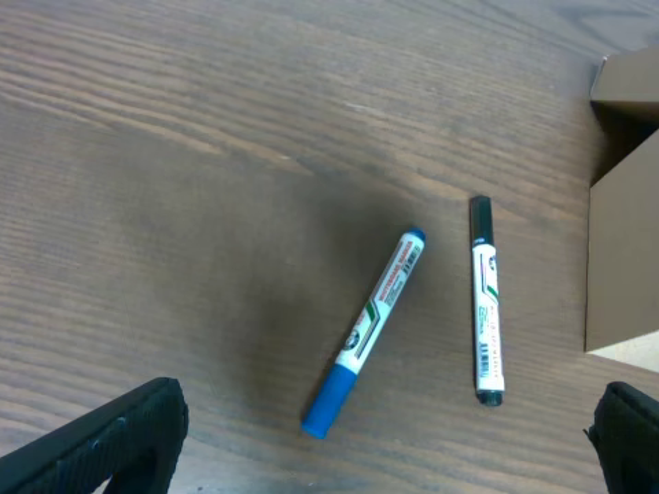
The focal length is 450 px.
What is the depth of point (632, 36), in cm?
44.5
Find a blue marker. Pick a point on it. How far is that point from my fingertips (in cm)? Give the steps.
Where the fingertips would meet: at (383, 405), depth: about 9.5 cm
Blue marker: at (337, 386), depth: about 24.6 cm
Forward = object depth - fingertip depth = 24.6 - 9.5 = 15.1 cm
Right of the fingertips: about -2.7 cm
Down from the fingertips: about 4.3 cm
Distance = sqrt(forward^2 + right^2 + down^2) = sqrt(15.1^2 + (-2.7)^2 + 4.3^2) = 15.9 cm
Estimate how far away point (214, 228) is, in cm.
28.2
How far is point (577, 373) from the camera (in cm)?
29.0
